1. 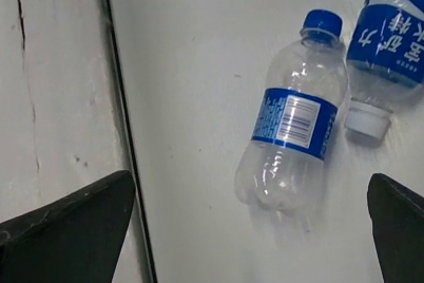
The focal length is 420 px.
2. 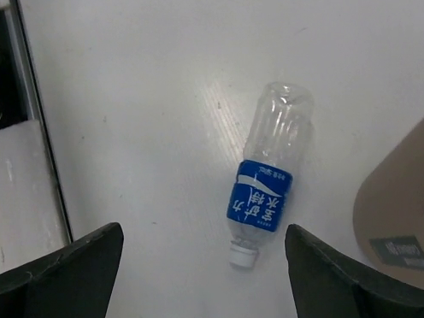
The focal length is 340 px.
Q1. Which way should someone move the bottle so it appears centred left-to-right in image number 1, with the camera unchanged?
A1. left

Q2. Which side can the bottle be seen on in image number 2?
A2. right

